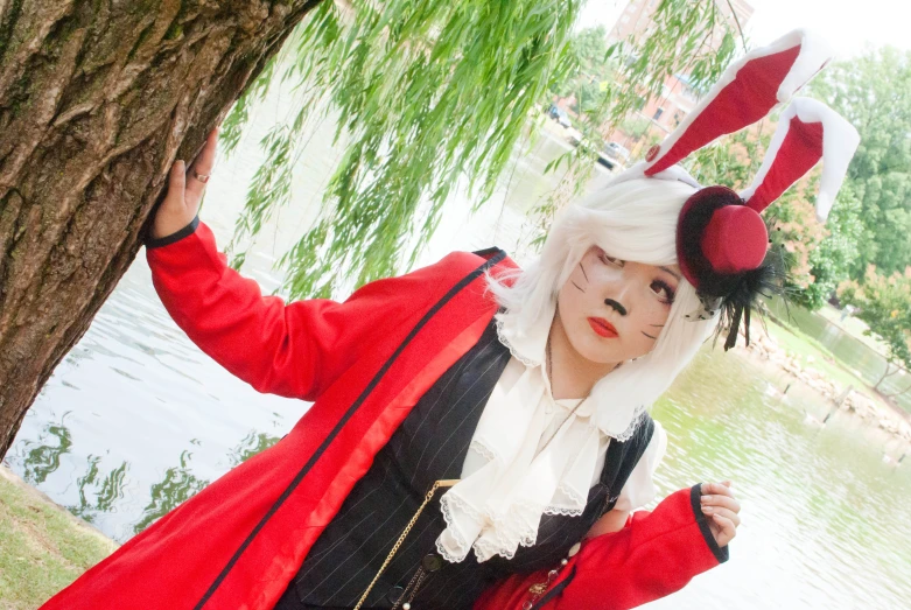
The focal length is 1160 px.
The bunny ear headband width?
182 mm
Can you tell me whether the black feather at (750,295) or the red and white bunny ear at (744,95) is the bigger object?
the red and white bunny ear
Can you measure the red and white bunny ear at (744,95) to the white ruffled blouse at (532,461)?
429 mm
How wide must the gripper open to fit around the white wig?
255 mm
